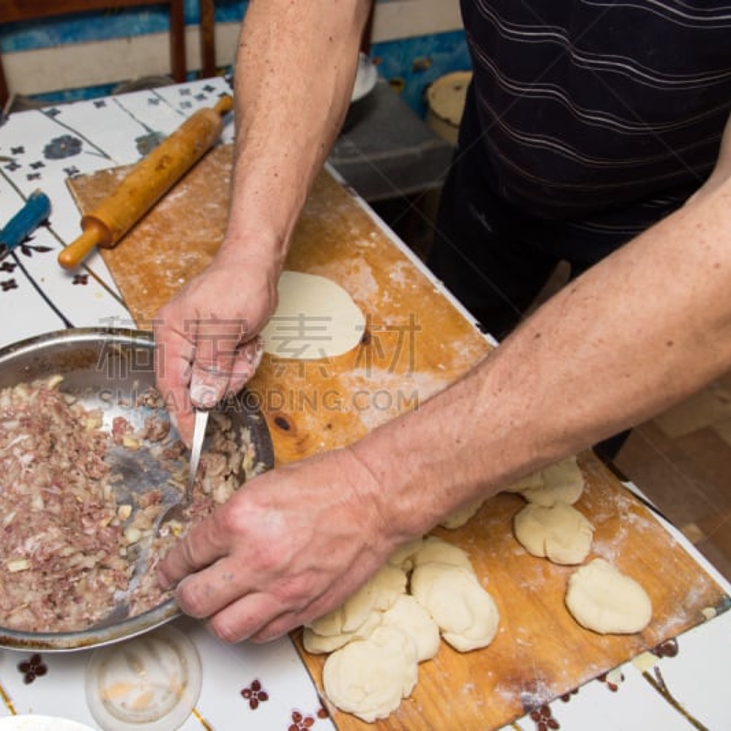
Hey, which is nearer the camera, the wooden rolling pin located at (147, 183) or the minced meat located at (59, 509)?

That's the minced meat.

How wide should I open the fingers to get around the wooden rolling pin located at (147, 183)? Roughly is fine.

Best guess: 4 centimeters.

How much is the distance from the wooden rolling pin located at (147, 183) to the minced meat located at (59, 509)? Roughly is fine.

About 39 centimeters apart.

